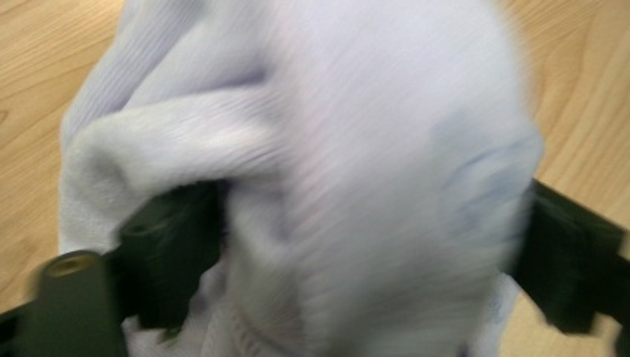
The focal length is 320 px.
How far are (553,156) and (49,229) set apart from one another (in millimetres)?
267

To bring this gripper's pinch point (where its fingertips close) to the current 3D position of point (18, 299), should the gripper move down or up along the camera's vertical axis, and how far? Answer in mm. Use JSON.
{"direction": "down", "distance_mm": 45}

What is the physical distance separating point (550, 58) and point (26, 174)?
298 mm

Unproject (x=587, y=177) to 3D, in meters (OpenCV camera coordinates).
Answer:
(0.158, -0.001, 0.186)

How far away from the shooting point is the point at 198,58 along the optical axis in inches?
2.96

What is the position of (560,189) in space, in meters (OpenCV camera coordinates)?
(0.140, 0.006, 0.182)

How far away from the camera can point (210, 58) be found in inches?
2.93

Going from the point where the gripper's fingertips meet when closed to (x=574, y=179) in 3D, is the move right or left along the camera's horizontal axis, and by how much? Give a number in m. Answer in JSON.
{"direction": "right", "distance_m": 0.140}

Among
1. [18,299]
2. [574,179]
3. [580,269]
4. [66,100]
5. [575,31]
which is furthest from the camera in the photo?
[575,31]

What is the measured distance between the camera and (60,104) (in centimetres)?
16.1

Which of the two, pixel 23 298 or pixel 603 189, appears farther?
pixel 603 189

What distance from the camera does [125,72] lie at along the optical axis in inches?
3.36

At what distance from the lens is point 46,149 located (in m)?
0.156

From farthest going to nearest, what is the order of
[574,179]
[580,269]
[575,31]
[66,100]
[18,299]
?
[575,31] → [574,179] → [66,100] → [18,299] → [580,269]

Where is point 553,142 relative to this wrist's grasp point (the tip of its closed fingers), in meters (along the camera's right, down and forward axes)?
(0.131, -0.029, 0.075)

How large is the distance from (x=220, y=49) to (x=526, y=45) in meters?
0.206

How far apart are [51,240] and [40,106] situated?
0.067m

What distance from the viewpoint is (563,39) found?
20.4cm

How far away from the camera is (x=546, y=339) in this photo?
16.5cm

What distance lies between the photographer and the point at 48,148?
0.156 metres

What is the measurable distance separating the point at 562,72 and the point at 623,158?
0.205 feet

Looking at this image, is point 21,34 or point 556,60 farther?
point 556,60

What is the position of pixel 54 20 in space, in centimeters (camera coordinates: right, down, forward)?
(-13.8, -8.4, 17.0)

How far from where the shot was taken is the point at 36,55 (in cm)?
16.5

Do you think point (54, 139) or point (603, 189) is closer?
point (54, 139)

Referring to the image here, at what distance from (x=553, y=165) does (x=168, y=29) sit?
0.206 metres

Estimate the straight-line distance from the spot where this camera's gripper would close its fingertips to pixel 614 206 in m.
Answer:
0.177
